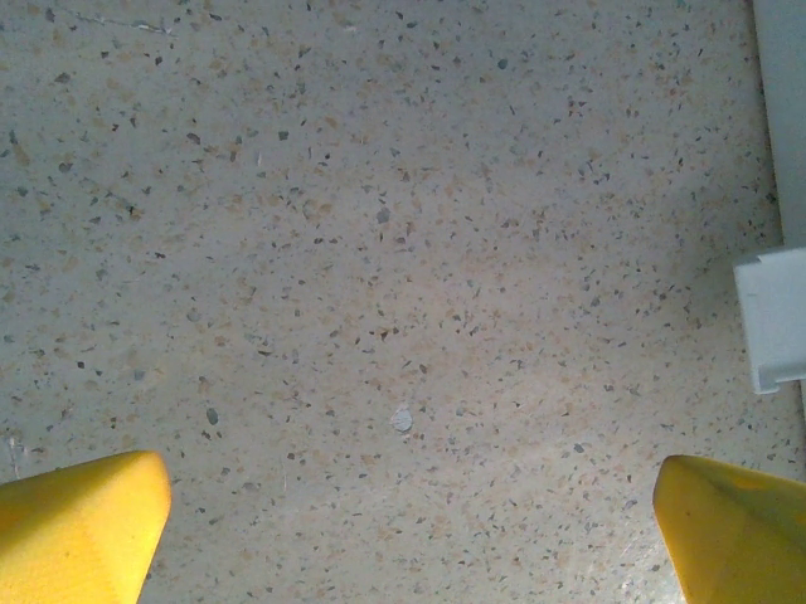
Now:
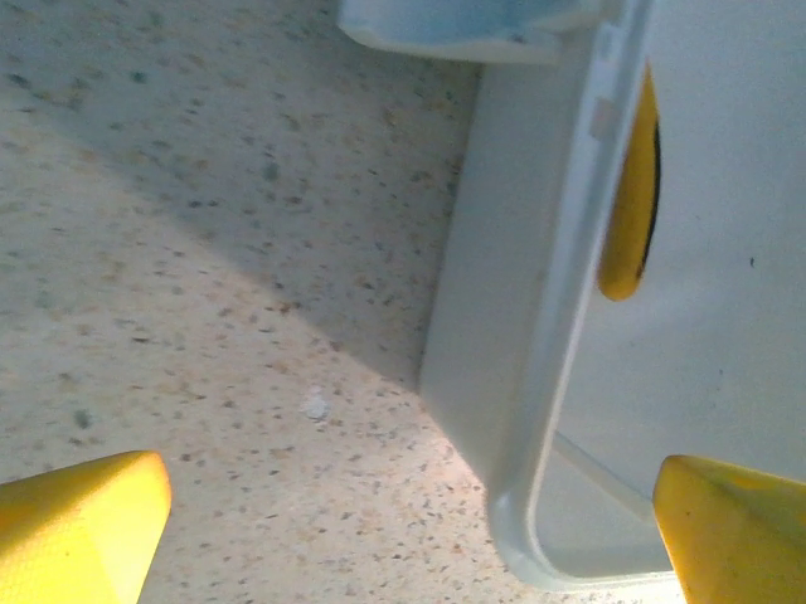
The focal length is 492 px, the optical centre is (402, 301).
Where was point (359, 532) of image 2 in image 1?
[430, 537]
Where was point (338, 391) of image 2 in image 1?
[423, 409]
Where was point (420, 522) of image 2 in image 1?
[484, 533]
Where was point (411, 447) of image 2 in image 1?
[482, 463]
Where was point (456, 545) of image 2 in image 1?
[515, 557]
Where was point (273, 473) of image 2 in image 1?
[362, 476]
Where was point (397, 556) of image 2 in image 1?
[462, 562]
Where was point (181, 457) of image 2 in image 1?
[288, 455]
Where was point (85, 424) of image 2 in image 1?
[214, 420]
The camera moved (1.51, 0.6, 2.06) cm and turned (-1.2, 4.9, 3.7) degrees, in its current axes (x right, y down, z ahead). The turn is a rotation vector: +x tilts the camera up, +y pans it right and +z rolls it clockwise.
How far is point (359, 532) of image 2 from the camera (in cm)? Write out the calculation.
In image 1: (430, 537)
Lens distortion: small
With the camera's turn undone = (430, 537) rotated by (1.2, -4.9, -3.7) degrees = (403, 523)
Parallax in x = 403 − 359 = 44 px
Pixels from centre = 403 − 402 = 1 px
Depth = (focal length × move right − pixels from centre × move ahead) ÷ parallax = (492 × 1.51 − 1 × 2.06) ÷ 44 = (742.92 − 2.06) ÷ 44 = 740.86 ÷ 44 = 16.8 cm
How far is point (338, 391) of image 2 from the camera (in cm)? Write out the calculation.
In image 1: (423, 409)
Lens distortion: small
With the camera's turn undone = (423, 409) rotated by (1.2, -4.9, -3.7) degrees = (387, 398)
Parallax in x = 387 − 338 = 49 px
Pixels from centre = 387 − 402 = -15 px
Depth = (focal length × move right − pixels from centre × move ahead) ÷ parallax = (492 × 1.51 − (-15) × 2.06) ÷ 49 = (742.92 − (-30.9)) ÷ 49 = 773.82 ÷ 49 = 15.8 cm
